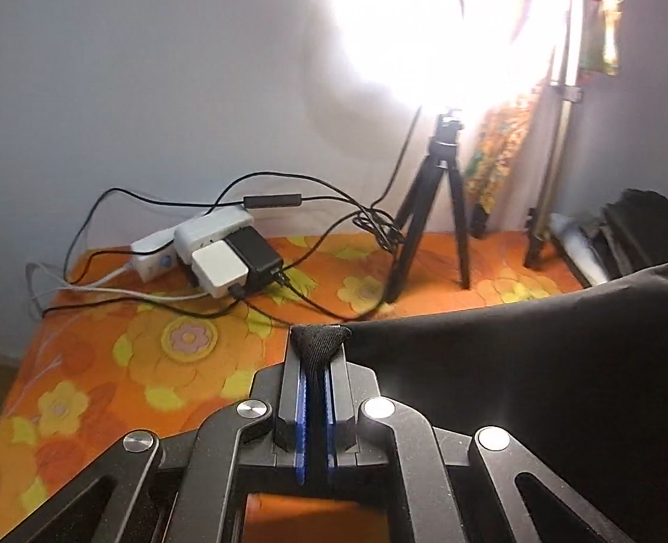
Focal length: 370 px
### Could you figure out which of the spot at pixel (516, 86) and the spot at pixel (600, 179) is farther away?
[1] the spot at pixel (600, 179)
[2] the spot at pixel (516, 86)
1

### what is distance of the spot at pixel (470, 209) to the camera
[1] 30.5 cm
[2] 51.2 cm
[3] 86.0 cm
[4] 18.1 cm
2

### Is the spot at pixel (35, 464) nearer the camera than the spot at pixel (495, 439), or is it the reverse?
[1] the spot at pixel (35, 464)
[2] the spot at pixel (495, 439)
2

### Which is closer: the spot at pixel (155, 84), the spot at pixel (435, 268)?
[1] the spot at pixel (435, 268)
[2] the spot at pixel (155, 84)
2

